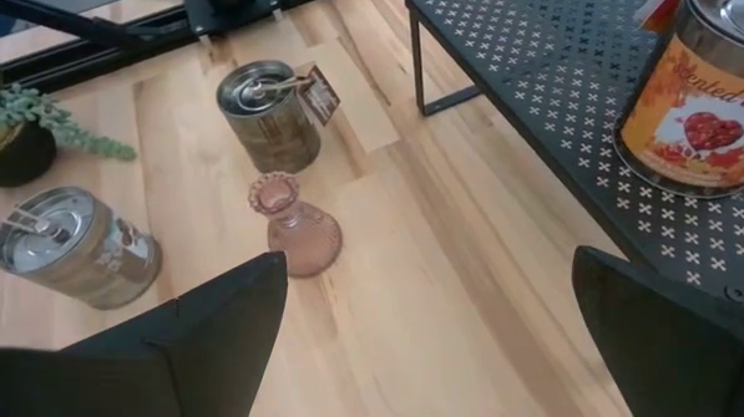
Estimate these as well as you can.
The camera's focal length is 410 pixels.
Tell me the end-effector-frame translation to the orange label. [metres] Right: 0.133 metres, then up: 0.021 metres, then forward: 0.086 metres
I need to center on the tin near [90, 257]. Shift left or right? Left
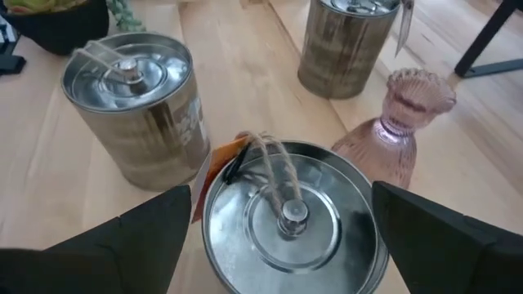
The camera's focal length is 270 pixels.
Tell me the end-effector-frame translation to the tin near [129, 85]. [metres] Left: 0.088 metres, then up: 0.036 metres, then forward: 0.064 metres
